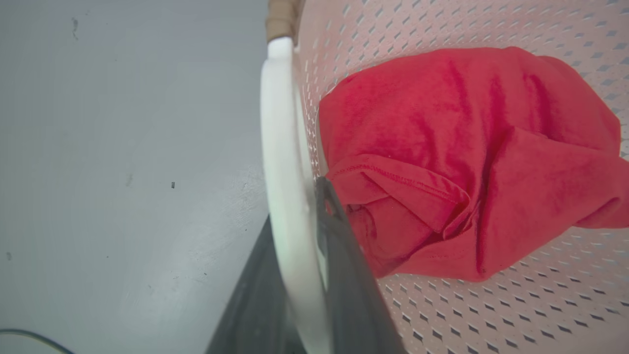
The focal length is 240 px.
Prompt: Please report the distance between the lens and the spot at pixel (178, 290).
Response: It's roughly 30.5 centimeters from the lens.

